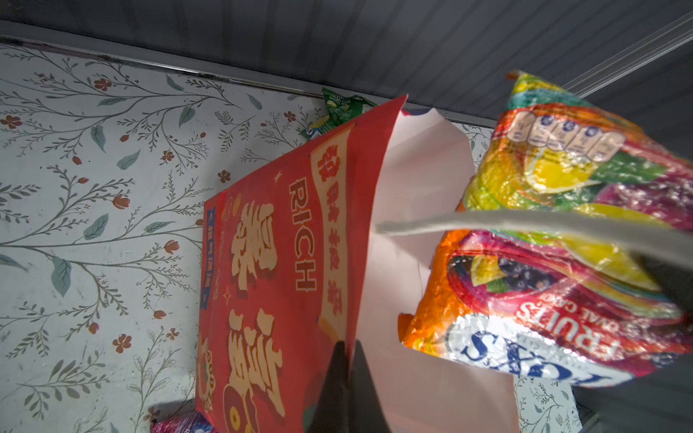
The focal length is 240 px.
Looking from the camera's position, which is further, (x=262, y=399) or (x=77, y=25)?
(x=77, y=25)

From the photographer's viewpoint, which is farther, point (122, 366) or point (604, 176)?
point (122, 366)

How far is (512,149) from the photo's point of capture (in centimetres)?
9.9

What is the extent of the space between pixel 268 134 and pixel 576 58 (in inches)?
25.67

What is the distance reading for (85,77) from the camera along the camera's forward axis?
0.299 metres

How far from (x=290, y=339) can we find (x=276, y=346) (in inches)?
0.59

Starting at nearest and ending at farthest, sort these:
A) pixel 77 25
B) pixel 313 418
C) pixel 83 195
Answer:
pixel 313 418, pixel 83 195, pixel 77 25

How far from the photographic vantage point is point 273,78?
1.343ft

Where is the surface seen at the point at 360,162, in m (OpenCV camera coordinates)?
(0.005, -0.019, 0.090)

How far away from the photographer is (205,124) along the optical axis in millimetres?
349

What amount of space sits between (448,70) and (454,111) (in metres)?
0.168

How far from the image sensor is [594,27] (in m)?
0.440

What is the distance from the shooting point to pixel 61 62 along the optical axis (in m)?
0.292

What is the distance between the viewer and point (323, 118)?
41.6 cm

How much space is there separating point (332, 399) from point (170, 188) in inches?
13.50

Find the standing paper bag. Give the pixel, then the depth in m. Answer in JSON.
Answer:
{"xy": [277, 262], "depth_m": 0.128}

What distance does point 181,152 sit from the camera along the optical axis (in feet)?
1.076

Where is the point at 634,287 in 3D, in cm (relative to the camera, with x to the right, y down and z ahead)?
(11.3, 2.6, 9.5)
